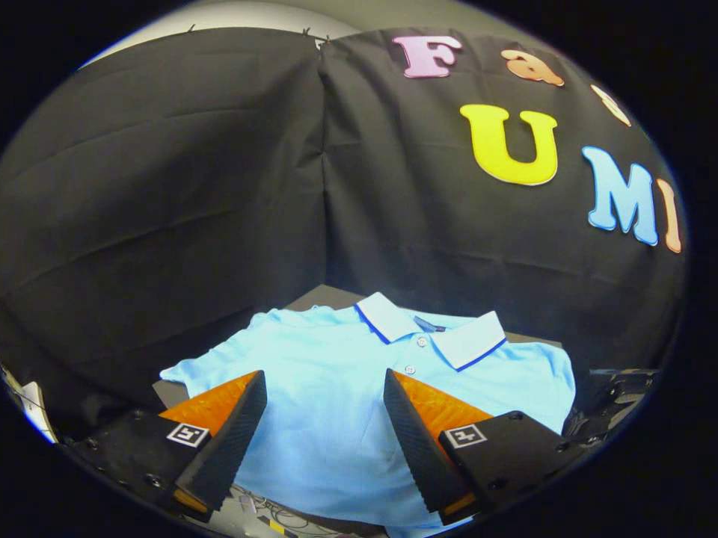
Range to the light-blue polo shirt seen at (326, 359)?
about 19.9 cm
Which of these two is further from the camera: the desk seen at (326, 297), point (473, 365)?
the desk seen at (326, 297)
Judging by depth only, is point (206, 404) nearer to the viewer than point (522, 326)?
yes
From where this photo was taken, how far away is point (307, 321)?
about 26.3 cm
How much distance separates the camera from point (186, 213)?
about 48.6 cm
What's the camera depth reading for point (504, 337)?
about 22.3 cm
